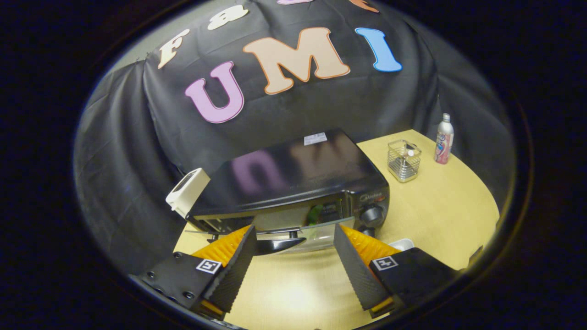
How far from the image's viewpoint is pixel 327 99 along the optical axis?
1.769ft

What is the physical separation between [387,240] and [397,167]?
23.7cm

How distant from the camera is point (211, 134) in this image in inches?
25.64

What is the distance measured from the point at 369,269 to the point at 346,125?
2.132ft

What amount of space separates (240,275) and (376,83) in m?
0.754

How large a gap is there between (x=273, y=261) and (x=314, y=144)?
1.016 feet

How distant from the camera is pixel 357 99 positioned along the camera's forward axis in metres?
0.529

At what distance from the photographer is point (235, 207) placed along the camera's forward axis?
19.7cm

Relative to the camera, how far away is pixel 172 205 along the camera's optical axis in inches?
15.48

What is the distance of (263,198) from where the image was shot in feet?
0.649

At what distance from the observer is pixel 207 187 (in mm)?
277

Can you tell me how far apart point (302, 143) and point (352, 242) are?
254 mm

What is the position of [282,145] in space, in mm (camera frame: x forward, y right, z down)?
(339, -33, -67)

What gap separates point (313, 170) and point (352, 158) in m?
0.063

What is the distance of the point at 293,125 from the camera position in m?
0.626

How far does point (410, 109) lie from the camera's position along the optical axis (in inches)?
20.44

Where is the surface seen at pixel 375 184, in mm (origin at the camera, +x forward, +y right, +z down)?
(159, 93, 18)

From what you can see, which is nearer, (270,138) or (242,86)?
(242,86)

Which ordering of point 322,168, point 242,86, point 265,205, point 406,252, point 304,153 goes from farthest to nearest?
1. point 242,86
2. point 304,153
3. point 322,168
4. point 265,205
5. point 406,252

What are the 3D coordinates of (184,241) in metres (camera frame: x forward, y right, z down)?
(0.382, -0.424, 0.306)

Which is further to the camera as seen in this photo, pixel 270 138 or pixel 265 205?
pixel 270 138

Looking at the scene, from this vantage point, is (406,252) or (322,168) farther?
(322,168)

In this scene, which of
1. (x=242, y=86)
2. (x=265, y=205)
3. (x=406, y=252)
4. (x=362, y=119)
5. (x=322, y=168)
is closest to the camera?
(x=406, y=252)
